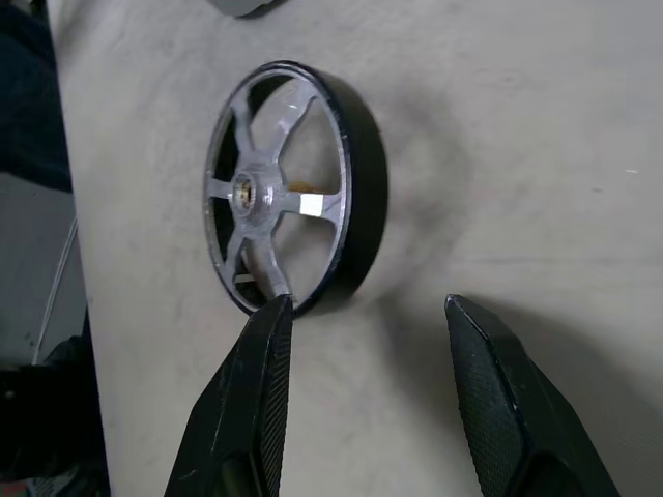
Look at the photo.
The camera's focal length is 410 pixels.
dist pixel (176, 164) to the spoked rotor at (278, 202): 130 millimetres
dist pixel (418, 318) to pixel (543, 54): 76 millimetres
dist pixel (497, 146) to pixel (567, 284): 39 millimetres
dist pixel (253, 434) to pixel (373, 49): 127 millimetres
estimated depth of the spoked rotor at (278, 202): 118 millimetres
